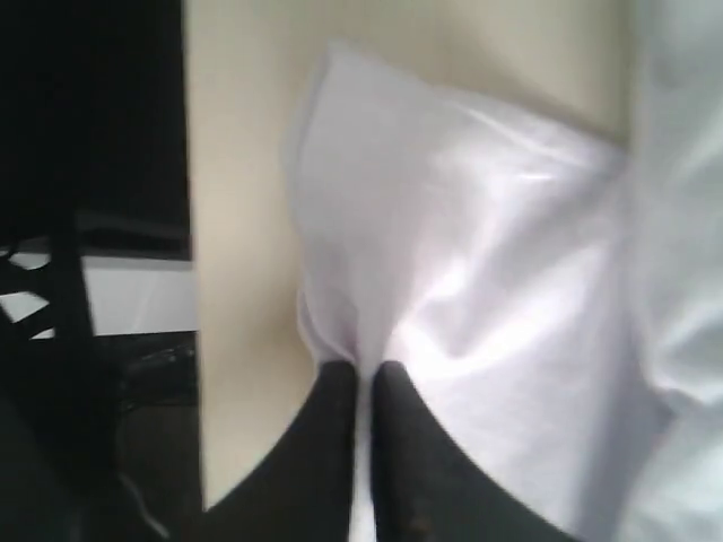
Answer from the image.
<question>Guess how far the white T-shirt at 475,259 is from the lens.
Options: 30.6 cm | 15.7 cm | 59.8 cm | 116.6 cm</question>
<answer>15.7 cm</answer>
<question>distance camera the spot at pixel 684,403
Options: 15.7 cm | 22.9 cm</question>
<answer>15.7 cm</answer>
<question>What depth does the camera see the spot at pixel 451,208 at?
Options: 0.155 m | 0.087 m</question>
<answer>0.155 m</answer>
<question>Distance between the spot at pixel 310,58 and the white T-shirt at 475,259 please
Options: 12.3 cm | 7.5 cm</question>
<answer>7.5 cm</answer>
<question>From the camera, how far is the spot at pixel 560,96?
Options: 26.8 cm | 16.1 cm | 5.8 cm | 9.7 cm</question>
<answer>16.1 cm</answer>
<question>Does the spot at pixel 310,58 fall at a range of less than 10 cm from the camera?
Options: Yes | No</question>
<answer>No</answer>
